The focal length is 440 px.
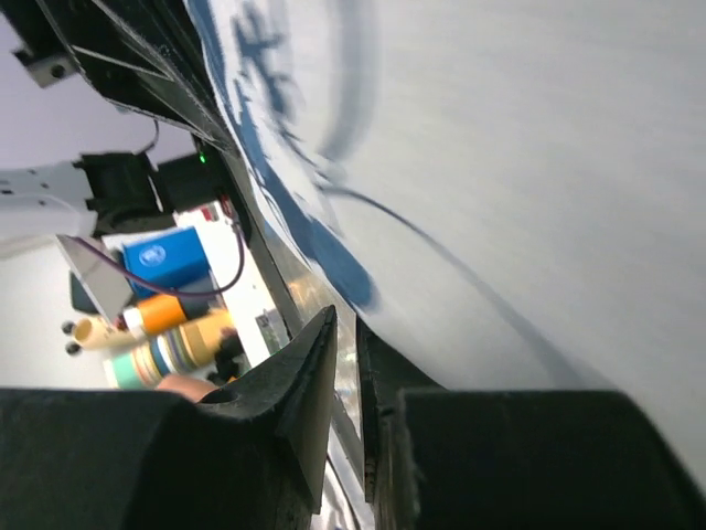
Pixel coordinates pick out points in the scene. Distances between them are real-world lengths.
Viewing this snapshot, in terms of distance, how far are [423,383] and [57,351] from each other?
3.015 metres

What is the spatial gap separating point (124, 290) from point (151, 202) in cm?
83.6

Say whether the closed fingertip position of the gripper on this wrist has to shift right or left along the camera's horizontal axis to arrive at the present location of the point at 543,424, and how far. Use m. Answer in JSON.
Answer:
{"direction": "right", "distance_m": 0.019}

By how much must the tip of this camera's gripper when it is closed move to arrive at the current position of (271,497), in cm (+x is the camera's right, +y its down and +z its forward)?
(-0.9, 2.0, -7.9)

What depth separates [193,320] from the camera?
288.1cm

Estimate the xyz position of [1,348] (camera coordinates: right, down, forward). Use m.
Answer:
(-2.026, 0.482, 2.412)

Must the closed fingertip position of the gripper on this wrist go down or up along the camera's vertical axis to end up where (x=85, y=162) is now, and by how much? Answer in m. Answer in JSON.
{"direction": "up", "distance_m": 0.122}

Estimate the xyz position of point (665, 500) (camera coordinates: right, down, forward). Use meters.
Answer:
(0.020, 0.016, 0.028)

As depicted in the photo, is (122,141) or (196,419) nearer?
(196,419)

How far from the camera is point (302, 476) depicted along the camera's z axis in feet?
0.307

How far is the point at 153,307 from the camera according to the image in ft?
9.245

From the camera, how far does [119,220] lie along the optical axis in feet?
1.500

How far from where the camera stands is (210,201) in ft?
1.668

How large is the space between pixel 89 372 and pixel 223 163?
2571 mm

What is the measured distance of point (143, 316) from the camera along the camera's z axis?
2777 mm

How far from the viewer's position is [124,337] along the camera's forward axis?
2625 millimetres

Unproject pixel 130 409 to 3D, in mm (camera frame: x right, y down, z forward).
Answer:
(-19, 12, 35)

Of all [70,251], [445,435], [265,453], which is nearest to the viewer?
[445,435]

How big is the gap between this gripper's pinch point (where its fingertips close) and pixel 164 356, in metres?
2.668

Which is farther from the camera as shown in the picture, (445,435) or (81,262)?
(81,262)

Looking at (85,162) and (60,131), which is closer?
(85,162)

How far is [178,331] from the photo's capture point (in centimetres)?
263.8

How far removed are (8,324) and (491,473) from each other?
10.393 feet

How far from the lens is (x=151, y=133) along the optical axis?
78.5 cm

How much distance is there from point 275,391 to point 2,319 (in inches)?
123.07

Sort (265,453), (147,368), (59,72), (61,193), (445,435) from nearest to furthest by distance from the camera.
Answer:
(445,435) < (265,453) < (59,72) < (61,193) < (147,368)

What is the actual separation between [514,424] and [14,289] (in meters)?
3.185
